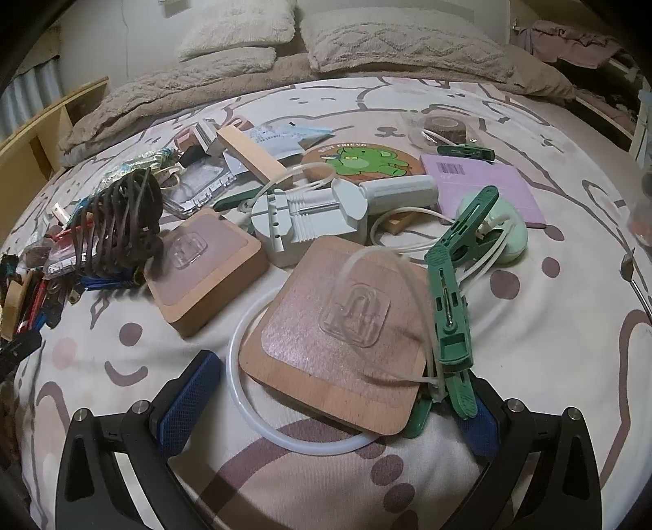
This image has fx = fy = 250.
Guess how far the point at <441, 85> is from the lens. About 42.1 cm.
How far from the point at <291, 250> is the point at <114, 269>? About 11.8 cm.
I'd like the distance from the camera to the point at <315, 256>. About 10.7 cm.
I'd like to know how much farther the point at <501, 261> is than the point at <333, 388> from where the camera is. About 4.1 cm.
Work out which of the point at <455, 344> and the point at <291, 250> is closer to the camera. The point at <455, 344>.
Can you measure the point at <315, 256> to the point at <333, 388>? About 5.6 cm.
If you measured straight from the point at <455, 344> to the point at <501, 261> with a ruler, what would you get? About 7.7 cm.
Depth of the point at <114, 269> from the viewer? About 11.8 cm.
